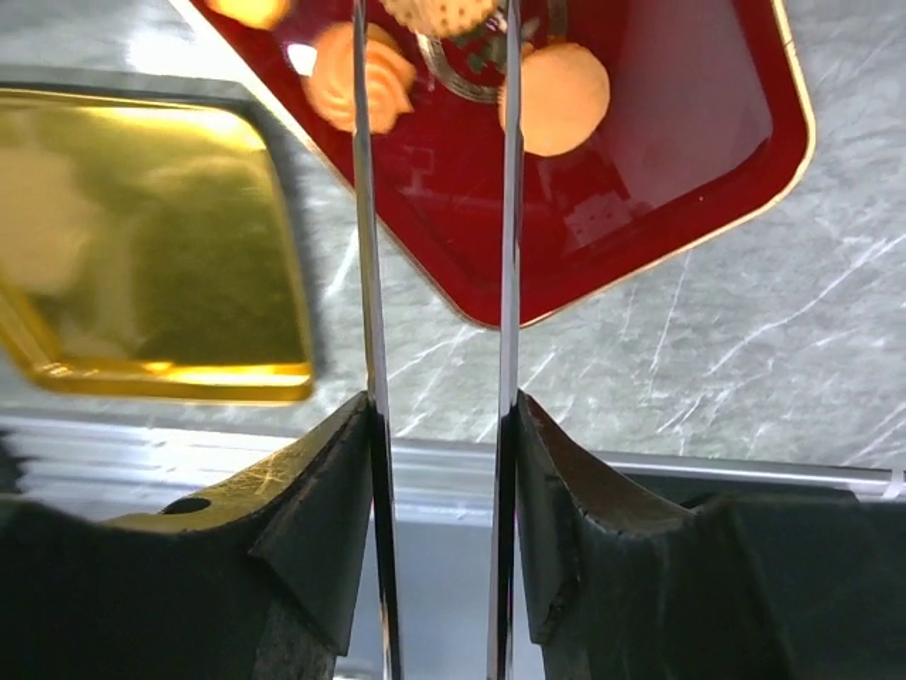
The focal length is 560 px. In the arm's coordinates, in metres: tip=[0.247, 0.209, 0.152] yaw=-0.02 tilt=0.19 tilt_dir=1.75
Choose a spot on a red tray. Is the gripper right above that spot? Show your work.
Red tray: pixel (702, 142)
Going straight down, the gripper lands at: (465, 191)
Gap right in the image ≈ 0.101 m
Gap up in the image ≈ 0.023 m
Image right, in the arm's axes = (cos(yaw), sin(yaw)) = (cos(-0.02), sin(-0.02)) = (1.000, -0.020)
Image up, in the arm's axes = (-sin(yaw), cos(yaw)) = (0.020, 1.000)
Move = gap right × image right + gap up × image up = 0.101 × (1.000, -0.020) + 0.023 × (0.020, 1.000) = (0.101, 0.021) m
Goal = tip + move = (0.247, 0.209) + (0.101, 0.021) = (0.348, 0.230) m
Distance to move = √(0.101² + 0.021²) = 0.103 m
Lined up (within 0.02 m)? 0.103 ≥ 0.02, so no
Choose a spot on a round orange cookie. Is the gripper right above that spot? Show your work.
Round orange cookie: pixel (564, 78)
Going straight down, the gripper lands at: (465, 191)
Gap right in the image ≈ 0.038 m
Gap up in the image ≈ 0.051 m
Image right, in the arm's axes = (cos(yaw), sin(yaw)) = (cos(-0.02), sin(-0.02)) = (1.000, -0.020)
Image up, in the arm's axes = (-sin(yaw), cos(yaw)) = (0.020, 1.000)
Move = gap right × image right + gap up × image up = 0.038 × (1.000, -0.020) + 0.051 × (0.020, 1.000) = (0.039, 0.050) m
Goal = tip + move = (0.247, 0.209) + (0.039, 0.050) = (0.286, 0.259) m
Distance to move = √(0.039² + 0.050²) = 0.063 m
Lined up (within 0.02 m)? 0.063 ≥ 0.02, so no
